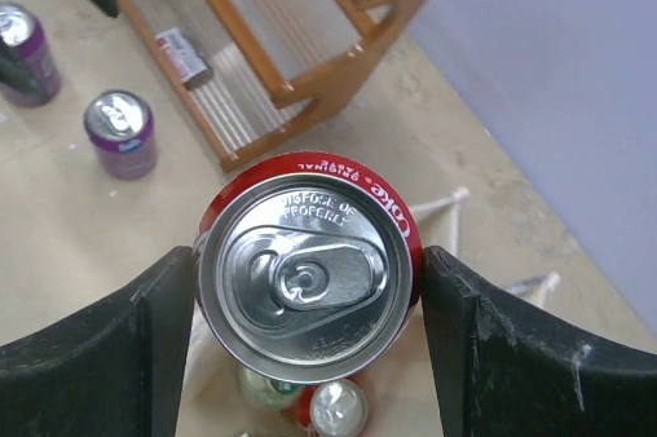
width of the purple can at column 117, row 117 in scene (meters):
0.06
